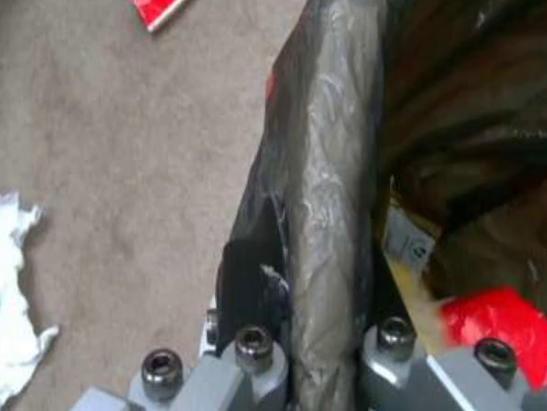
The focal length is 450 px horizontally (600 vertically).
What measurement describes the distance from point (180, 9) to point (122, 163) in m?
0.247

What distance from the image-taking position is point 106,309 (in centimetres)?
51.2

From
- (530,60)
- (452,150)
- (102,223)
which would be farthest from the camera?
(102,223)

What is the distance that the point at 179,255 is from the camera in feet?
1.747

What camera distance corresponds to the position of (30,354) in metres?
0.478

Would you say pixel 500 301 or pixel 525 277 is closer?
pixel 500 301

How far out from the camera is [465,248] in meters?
0.336

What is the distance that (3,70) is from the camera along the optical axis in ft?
2.269

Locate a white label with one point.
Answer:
(410, 243)

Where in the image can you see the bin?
(319, 170)

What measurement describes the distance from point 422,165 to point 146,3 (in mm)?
545

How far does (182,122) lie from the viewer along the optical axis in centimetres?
63.0

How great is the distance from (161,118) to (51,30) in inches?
10.38

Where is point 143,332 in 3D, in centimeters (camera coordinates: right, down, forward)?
(-14.7, 10.8, 49.6)

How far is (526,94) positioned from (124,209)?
18.11 inches

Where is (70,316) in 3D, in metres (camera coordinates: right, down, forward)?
(-0.237, 0.098, 0.508)

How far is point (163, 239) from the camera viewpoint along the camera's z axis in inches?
21.45

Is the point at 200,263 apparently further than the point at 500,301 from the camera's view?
Yes

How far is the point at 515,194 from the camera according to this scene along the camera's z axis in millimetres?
313
